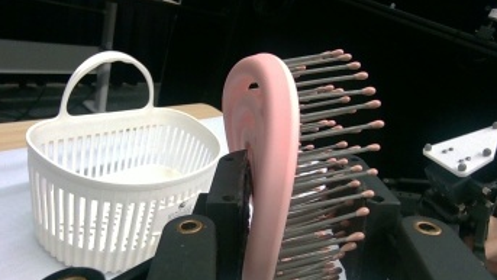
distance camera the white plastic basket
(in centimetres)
approx. 21.2cm
